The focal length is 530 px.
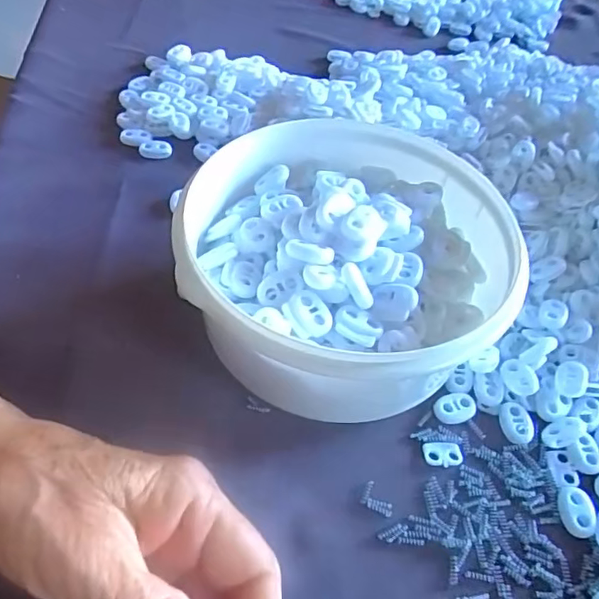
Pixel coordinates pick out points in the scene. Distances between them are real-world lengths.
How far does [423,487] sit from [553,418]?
0.081m

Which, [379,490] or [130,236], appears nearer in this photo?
[379,490]

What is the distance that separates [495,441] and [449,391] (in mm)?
33

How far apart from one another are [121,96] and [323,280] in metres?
0.281

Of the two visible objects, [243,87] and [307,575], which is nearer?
[307,575]

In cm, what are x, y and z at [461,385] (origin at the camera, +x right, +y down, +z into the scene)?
(8.5, 4.5, 28.2)

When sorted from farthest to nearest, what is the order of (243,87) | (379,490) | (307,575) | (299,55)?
(299,55) > (243,87) > (379,490) > (307,575)

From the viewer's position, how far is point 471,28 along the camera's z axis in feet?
1.778

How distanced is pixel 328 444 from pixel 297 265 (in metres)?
0.088

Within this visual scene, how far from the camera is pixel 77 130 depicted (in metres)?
0.398

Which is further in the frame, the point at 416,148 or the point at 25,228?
the point at 25,228

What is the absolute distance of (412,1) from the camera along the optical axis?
0.557m

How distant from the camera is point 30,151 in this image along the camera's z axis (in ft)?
1.221

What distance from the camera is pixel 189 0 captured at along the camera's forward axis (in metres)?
0.544

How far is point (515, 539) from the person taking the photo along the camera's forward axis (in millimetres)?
240

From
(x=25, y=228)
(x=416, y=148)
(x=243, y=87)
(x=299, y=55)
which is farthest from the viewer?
(x=299, y=55)

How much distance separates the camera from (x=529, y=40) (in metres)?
0.537

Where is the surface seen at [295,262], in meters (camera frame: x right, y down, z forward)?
(-0.002, -0.017, 0.247)

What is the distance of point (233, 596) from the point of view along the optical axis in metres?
0.181

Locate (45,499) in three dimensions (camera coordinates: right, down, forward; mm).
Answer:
(-77, 60, 162)

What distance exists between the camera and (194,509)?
0.180 m

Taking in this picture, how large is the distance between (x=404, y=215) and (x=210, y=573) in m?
0.178

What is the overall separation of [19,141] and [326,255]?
0.868 ft
